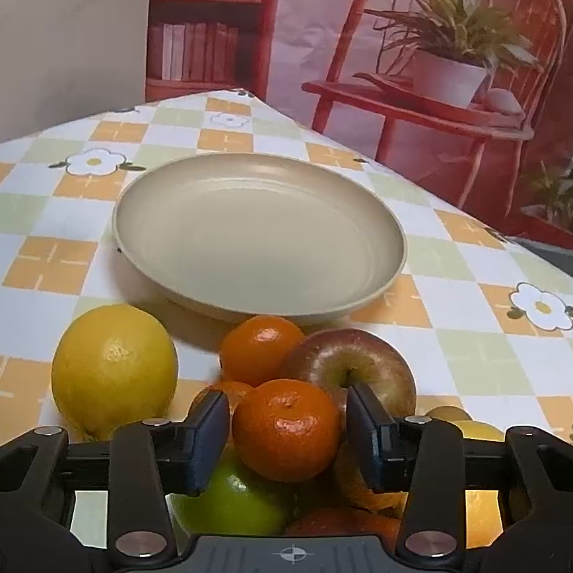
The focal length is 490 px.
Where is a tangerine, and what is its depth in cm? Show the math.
Pixel: (285, 423)
Edges: (286, 379), (286, 481)
Apparent span = 481 - 379 = 102 px
Actual span ≈ 3.1 cm
Depth = focal length * actual span / apparent span = 490 * 3.1 / 102 = 14.9 cm
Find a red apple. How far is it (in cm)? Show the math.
Pixel: (333, 360)
Edges: (302, 340), (415, 405)
Apparent span = sqrt((415 - 302)^2 + (405 - 340)^2) = 130 px
Actual span ≈ 5.5 cm
Depth = focal length * actual span / apparent span = 490 * 5.5 / 130 = 20.7 cm
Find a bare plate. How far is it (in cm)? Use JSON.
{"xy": [234, 235], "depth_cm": 34.4}
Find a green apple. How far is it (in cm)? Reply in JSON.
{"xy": [237, 504], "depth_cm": 15.8}
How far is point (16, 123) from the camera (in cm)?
112.3
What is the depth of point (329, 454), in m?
0.139
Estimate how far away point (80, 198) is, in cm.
36.4
